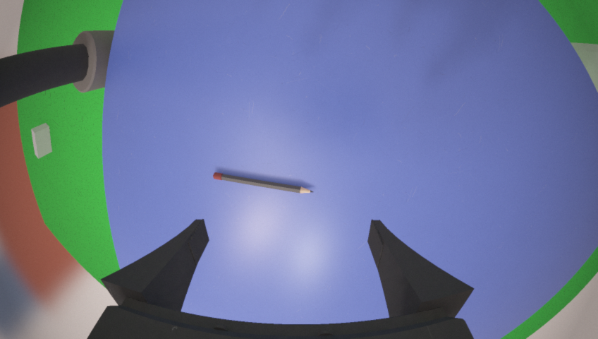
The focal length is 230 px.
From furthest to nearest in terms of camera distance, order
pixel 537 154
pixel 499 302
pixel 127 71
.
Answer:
pixel 499 302, pixel 127 71, pixel 537 154

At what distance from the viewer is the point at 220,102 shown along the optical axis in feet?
0.693

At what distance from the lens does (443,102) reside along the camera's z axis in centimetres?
17.3

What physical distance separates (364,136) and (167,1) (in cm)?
24.7

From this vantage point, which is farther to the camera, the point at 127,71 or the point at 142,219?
the point at 142,219

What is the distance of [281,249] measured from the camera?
275 millimetres

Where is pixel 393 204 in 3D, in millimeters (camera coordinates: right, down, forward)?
(96, 36, 223)

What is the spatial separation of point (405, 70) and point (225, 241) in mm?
285

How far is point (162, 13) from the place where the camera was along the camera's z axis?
0.179 meters

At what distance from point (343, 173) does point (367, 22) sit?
0.138 m

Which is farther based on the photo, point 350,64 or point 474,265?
point 474,265

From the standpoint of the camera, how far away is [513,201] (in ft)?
0.630

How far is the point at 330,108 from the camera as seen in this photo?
0.196 m

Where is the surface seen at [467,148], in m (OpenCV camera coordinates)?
(0.163, -0.020, 0.184)

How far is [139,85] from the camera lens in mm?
218

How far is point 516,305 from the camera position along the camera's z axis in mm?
263

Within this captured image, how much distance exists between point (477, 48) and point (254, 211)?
0.928 feet
